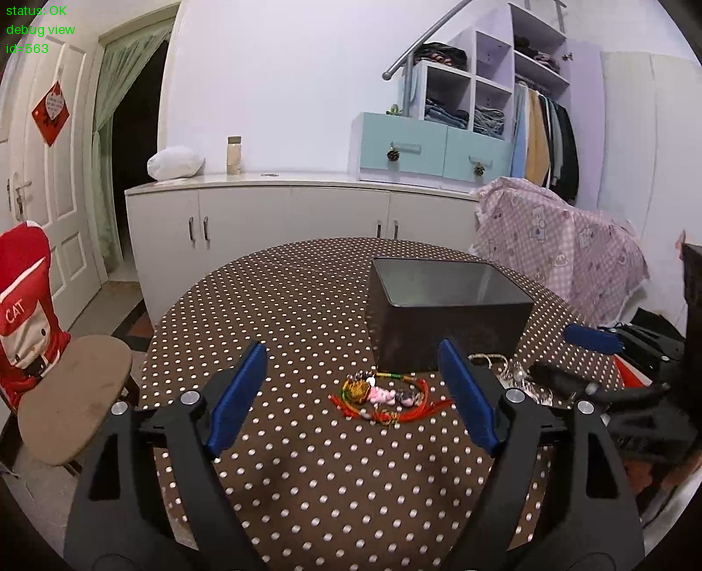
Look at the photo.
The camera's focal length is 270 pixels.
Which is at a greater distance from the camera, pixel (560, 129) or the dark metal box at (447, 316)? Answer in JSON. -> {"answer": "pixel (560, 129)"}
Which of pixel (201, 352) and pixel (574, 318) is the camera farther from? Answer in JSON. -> {"answer": "pixel (574, 318)"}
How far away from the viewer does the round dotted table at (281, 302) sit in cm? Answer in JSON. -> {"answer_cm": 30.3}
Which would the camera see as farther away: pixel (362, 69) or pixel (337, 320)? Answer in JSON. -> {"answer": "pixel (362, 69)"}
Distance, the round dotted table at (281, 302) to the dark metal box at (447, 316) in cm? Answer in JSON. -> {"answer_cm": 18.8}
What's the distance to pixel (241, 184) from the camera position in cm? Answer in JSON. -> {"answer_cm": 91.9}
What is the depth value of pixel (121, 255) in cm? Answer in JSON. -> {"answer_cm": 171.1}
